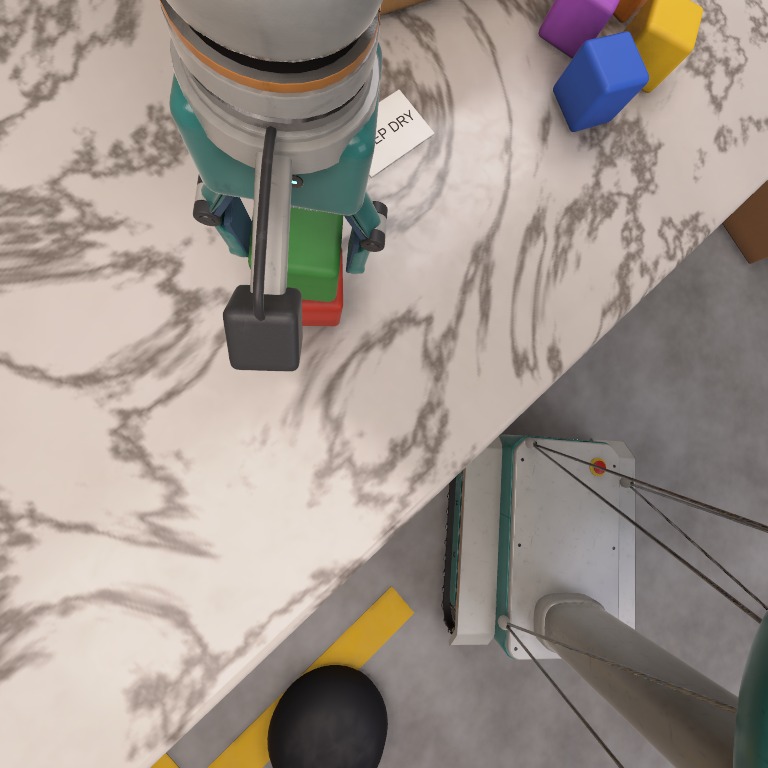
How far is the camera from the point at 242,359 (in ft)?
0.429

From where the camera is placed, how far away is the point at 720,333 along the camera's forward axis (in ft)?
4.433

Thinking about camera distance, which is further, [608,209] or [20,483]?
[608,209]

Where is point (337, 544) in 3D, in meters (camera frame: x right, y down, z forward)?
(-0.043, 0.148, 0.351)

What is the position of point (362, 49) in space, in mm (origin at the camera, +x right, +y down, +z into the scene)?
(-7, -101, 115)

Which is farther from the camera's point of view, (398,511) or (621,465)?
(621,465)

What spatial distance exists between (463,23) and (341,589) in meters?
1.172

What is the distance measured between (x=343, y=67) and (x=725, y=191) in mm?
580

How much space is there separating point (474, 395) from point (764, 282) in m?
1.709

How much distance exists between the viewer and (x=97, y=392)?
0.330 metres

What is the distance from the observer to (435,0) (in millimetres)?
429

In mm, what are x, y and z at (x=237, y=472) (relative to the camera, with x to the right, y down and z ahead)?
(-132, 80, 343)

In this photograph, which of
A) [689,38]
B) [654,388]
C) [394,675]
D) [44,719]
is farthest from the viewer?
[654,388]

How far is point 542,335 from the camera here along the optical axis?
408 millimetres

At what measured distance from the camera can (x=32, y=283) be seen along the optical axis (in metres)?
0.331

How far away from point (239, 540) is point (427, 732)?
3.654 feet

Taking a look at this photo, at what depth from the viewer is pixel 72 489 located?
320mm

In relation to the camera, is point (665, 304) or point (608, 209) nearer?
point (608, 209)

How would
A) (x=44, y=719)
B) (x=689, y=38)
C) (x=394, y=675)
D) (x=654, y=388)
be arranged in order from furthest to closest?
(x=654, y=388), (x=394, y=675), (x=689, y=38), (x=44, y=719)

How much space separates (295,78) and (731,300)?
1.811 m

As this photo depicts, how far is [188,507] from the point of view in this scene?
33.3 centimetres

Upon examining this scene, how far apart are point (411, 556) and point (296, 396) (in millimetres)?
891

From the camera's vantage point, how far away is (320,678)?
0.977 m
